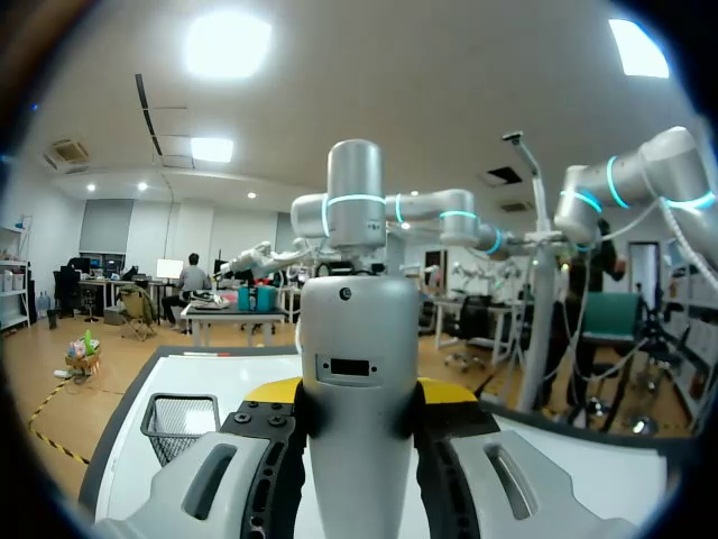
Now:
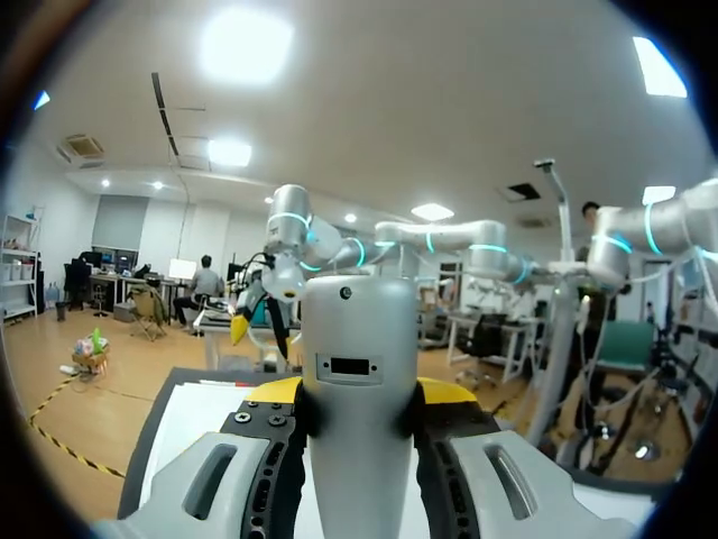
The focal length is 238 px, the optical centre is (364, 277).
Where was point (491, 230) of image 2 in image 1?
[461, 197]
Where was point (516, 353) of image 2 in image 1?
[504, 335]
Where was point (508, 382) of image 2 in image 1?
[498, 363]
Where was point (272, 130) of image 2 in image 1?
[253, 125]
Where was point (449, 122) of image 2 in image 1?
[426, 109]
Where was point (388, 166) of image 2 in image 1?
hidden
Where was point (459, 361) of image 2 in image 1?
[447, 345]
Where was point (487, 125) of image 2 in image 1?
[464, 110]
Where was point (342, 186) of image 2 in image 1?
[324, 178]
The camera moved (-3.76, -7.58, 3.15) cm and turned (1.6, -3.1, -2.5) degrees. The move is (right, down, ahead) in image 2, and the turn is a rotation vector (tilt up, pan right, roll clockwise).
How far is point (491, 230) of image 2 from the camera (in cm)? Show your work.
Match in image 1: (461, 197)
Lens distortion: too large to triangulate
Depth ≈ 64.7 cm
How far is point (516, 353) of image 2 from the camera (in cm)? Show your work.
Match in image 1: (504, 335)
Lens distortion: too large to triangulate
Depth ≈ 278.8 cm
